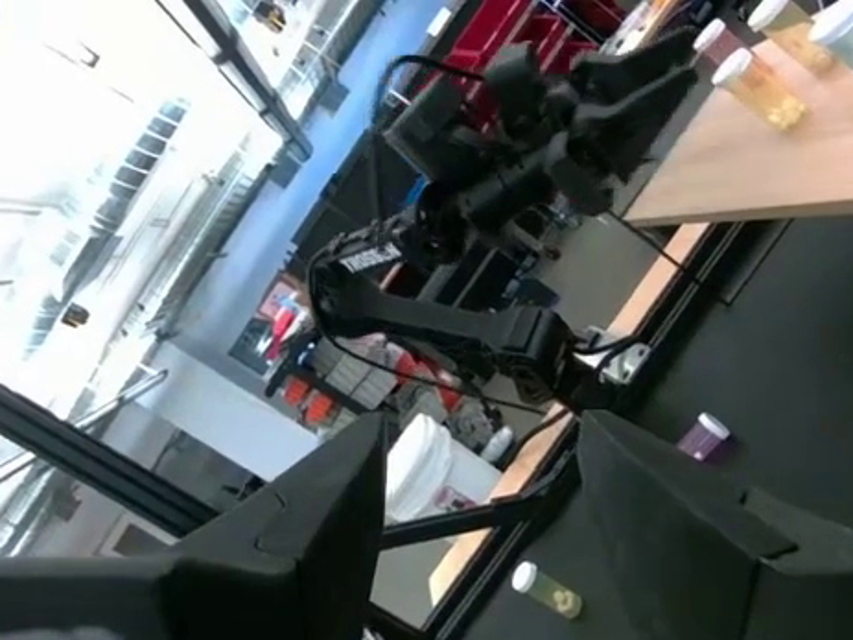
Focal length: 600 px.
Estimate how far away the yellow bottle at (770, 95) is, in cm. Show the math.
Physical span ≈ 6.6 cm
Edge pixels: (724, 62), (801, 117)
Span in the image = √((801 - 724)² + (117 - 62)²) = 95 px
Distance = focal length × physical span / span in the image = 600 × 6.6 / 95 = 41.7 cm
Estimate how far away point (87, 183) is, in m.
3.723
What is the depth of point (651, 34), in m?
2.333
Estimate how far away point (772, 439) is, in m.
0.457
